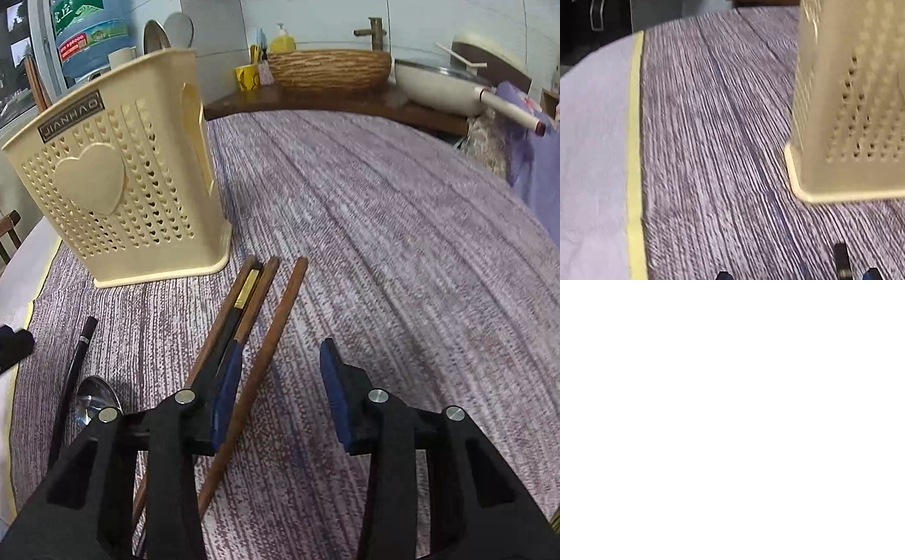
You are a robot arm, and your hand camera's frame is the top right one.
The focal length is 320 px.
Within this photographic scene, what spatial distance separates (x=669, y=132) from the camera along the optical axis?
0.261 m

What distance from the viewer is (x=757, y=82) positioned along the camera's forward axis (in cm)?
32.1

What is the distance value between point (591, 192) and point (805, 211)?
151 millimetres

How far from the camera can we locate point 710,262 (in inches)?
6.59

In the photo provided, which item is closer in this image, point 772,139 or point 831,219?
point 831,219

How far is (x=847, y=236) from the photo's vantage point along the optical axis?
0.176 meters

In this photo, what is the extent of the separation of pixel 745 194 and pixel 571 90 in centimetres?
25.6

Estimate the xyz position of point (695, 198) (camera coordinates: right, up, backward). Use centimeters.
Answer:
(-2.5, -3.8, -20.5)

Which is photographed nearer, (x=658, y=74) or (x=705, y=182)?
(x=705, y=182)

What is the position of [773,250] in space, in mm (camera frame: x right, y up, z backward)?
(23, -63, -172)

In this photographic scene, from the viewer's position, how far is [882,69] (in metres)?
0.135

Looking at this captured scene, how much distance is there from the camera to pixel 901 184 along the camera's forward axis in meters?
0.192

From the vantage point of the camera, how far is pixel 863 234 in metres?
0.176

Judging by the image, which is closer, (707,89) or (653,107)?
(653,107)

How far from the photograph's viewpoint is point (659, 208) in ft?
0.654

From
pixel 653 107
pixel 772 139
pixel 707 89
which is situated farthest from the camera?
pixel 707 89

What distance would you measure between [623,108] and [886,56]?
0.239m

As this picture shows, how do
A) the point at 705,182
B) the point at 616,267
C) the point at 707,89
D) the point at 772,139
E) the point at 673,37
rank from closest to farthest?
the point at 616,267 < the point at 705,182 < the point at 772,139 < the point at 707,89 < the point at 673,37

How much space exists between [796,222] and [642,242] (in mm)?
95

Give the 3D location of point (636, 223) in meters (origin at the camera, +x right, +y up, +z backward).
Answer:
(-0.063, -0.050, -0.191)

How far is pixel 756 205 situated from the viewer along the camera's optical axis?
0.649 feet

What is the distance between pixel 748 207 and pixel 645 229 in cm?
6.7

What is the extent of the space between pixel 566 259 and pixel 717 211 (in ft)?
0.344
